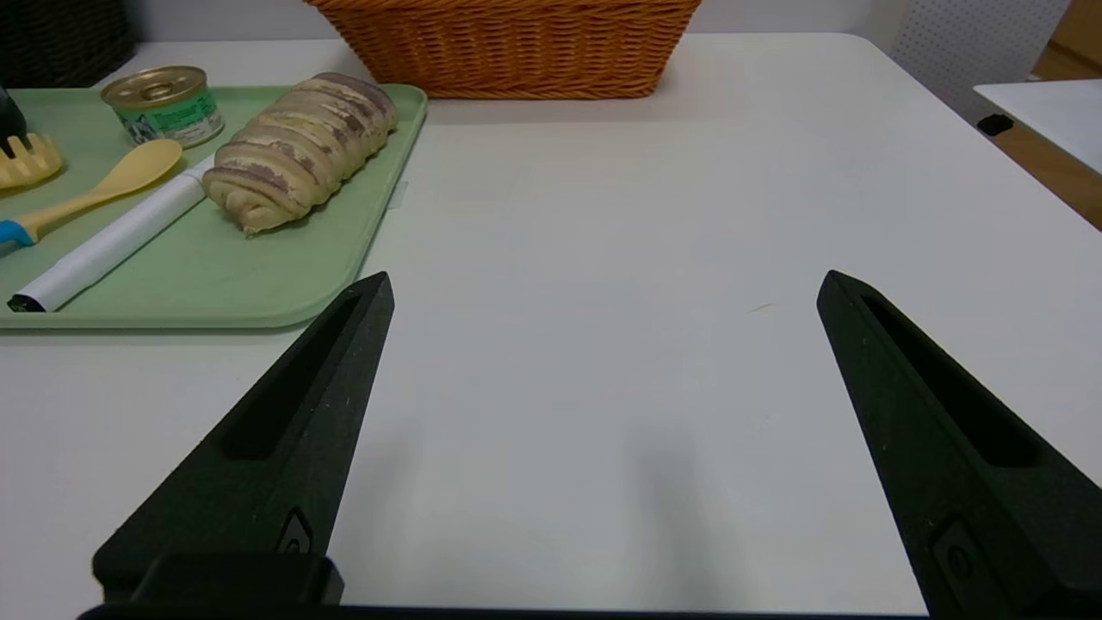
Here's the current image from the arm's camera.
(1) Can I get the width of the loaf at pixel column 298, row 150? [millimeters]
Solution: 66 millimeters
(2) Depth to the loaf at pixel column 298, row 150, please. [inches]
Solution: 12.2 inches
